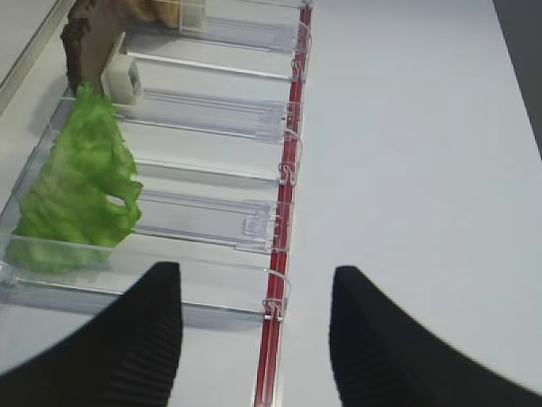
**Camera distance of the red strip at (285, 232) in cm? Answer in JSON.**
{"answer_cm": 33.3}

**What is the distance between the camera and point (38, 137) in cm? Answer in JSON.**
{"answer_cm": 37.1}

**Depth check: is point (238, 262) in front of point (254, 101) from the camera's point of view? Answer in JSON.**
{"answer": true}

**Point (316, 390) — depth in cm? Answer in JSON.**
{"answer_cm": 28.2}

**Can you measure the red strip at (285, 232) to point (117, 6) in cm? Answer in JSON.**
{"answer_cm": 22.8}

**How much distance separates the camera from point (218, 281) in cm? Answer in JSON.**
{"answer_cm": 31.1}

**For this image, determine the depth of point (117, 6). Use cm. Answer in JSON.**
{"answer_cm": 38.5}

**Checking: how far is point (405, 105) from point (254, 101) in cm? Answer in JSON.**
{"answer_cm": 13.0}

